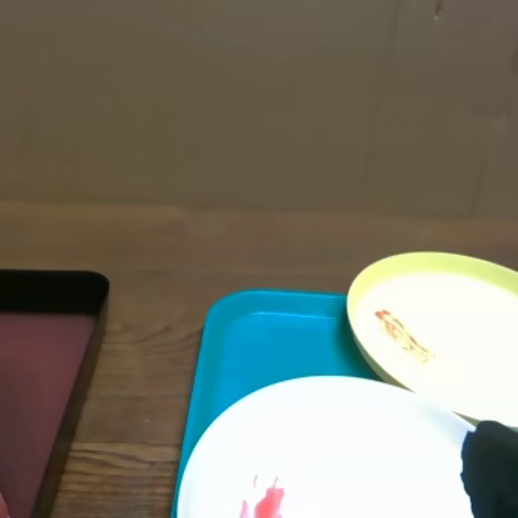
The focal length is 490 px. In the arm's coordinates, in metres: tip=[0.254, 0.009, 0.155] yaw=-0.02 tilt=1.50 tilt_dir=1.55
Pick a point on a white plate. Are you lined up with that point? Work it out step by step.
White plate: at (334, 446)
Where the gripper would land if it went straight down: below the picture
Gap right in the picture ≈ 0.070 m
Gap up in the picture ≈ 0.133 m
Picture right, in the arm's axes = (cos(yaw), sin(yaw)) = (cos(-0.02), sin(-0.02)) = (1.000, -0.020)
Picture up, in the arm's axes = (-sin(yaw), cos(yaw)) = (0.020, 1.000)
Move = gap right × picture right + gap up × picture up = 0.070 × (1.000, -0.020) + 0.133 × (0.020, 1.000) = (0.073, 0.132) m
Goal = tip + move = (0.254, 0.009) + (0.073, 0.132) = (0.327, 0.141) m
Distance to move = √(0.073² + 0.132²) = 0.151 m
Lined up (within 0.02 m)? 0.151 ≥ 0.02, so no
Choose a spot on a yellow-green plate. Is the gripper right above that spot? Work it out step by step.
Yellow-green plate: at (470, 336)
Where the gripper would land if it went straight down: below the picture
Gap right in the picture ≈ 0.200 m
Gap up in the picture ≈ 0.244 m
Picture right, in the arm's axes = (cos(yaw), sin(yaw)) = (cos(-0.02), sin(-0.02)) = (1.000, -0.020)
Picture up, in the arm's axes = (-sin(yaw), cos(yaw)) = (0.020, 1.000)
Move = gap right × picture right + gap up × picture up = 0.200 × (1.000, -0.020) + 0.244 × (0.020, 1.000) = (0.205, 0.240) m
Goal = tip + move = (0.254, 0.009) + (0.205, 0.240) = (0.459, 0.249) m
Distance to move = √(0.205² + 0.240²) = 0.316 m
Lined up (within 0.02 m)? 0.316 ≥ 0.02, so no
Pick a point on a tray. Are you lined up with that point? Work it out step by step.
Tray: at (277, 334)
Where the gripper would land if it went straight down: below the picture
Gap right in the picture ≈ 0.046 m
Gap up in the picture ≈ 0.250 m
Picture right, in the arm's axes = (cos(yaw), sin(yaw)) = (cos(-0.02), sin(-0.02)) = (1.000, -0.020)
Picture up, in the arm's axes = (-sin(yaw), cos(yaw)) = (0.020, 1.000)
Move = gap right × picture right + gap up × picture up = 0.046 × (1.000, -0.020) + 0.250 × (0.020, 1.000) = (0.051, 0.249) m
Goal = tip + move = (0.254, 0.009) + (0.051, 0.249) = (0.305, 0.258) m
Distance to move = √(0.051² + 0.249²) = 0.254 m
Lined up (within 0.02 m)? 0.254 ≥ 0.02, so no
